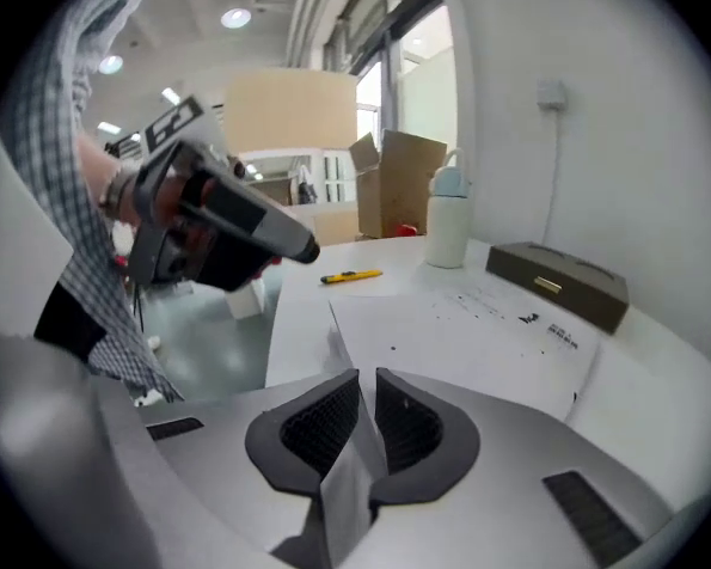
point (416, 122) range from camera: 107 cm
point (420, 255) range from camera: 40 cm
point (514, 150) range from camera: 37 cm
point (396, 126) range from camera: 122 cm
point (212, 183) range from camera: 9 cm
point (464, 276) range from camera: 28 cm
